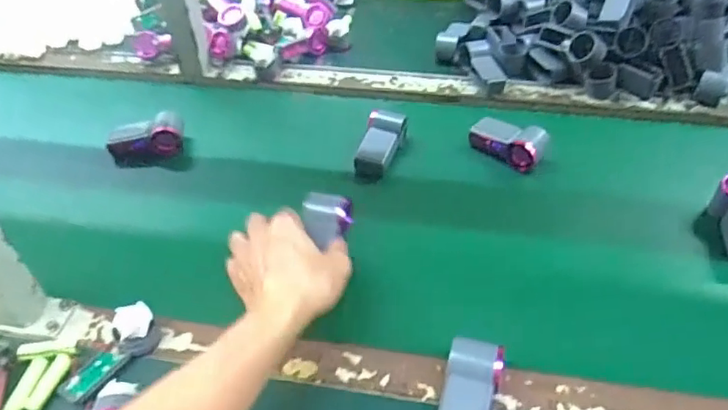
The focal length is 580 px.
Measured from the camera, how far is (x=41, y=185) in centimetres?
69.5

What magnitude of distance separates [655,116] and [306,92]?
0.488 meters

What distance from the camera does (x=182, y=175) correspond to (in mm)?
736

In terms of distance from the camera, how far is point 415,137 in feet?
2.466

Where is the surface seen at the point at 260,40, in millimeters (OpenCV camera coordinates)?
(-157, -251, 887)

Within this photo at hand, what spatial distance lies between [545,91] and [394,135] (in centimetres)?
25.4

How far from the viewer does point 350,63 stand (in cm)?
91.0

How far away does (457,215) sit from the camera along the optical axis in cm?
69.3

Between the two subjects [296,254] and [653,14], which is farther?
[653,14]

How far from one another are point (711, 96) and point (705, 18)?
0.421 feet

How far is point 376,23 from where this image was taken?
993mm

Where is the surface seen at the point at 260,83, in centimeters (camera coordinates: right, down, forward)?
(-15.4, -18.1, 87.0)

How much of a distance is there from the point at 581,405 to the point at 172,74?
0.724 metres

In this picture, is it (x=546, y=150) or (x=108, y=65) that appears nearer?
(x=546, y=150)

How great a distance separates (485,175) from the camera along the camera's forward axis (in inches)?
27.62

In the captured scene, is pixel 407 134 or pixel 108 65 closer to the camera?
pixel 407 134

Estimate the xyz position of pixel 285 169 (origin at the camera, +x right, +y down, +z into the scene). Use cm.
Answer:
(-9.8, -4.4, 72.6)

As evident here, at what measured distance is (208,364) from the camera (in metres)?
0.381

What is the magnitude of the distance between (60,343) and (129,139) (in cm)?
28.8

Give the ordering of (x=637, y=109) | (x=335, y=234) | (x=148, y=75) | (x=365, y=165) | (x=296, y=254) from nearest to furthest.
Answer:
(x=296, y=254)
(x=335, y=234)
(x=365, y=165)
(x=637, y=109)
(x=148, y=75)

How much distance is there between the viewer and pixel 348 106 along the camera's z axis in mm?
814

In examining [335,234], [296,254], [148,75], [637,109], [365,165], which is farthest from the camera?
[148,75]

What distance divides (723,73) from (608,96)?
0.481 feet
